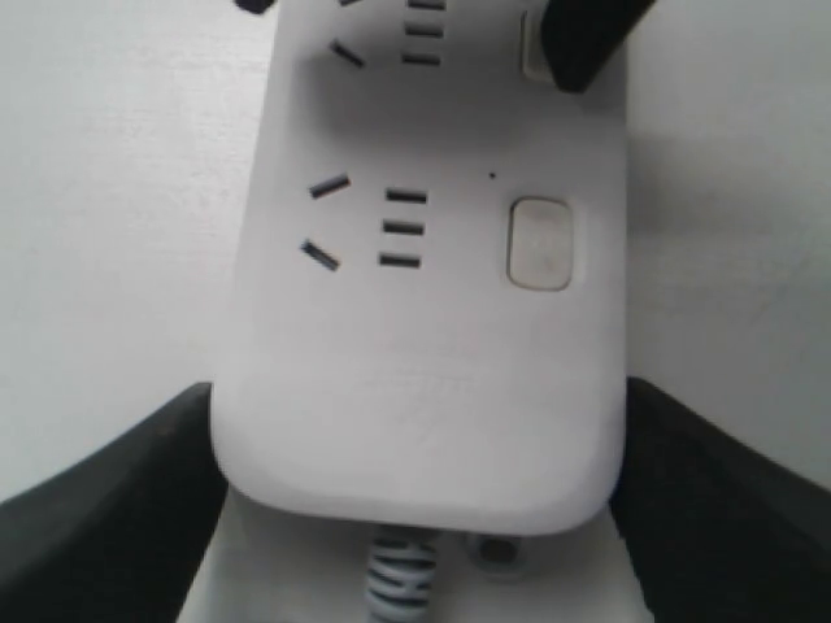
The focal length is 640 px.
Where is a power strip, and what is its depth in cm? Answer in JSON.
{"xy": [416, 352], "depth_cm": 10.8}
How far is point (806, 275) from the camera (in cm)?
14.9
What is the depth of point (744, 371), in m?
0.143
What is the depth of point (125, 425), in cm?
13.8
